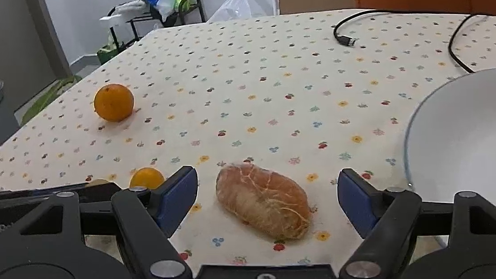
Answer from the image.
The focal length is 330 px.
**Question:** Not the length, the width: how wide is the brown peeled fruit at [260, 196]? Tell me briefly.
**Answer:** To grasp the brown peeled fruit at [260, 196], the gripper must open about 1.4 inches.

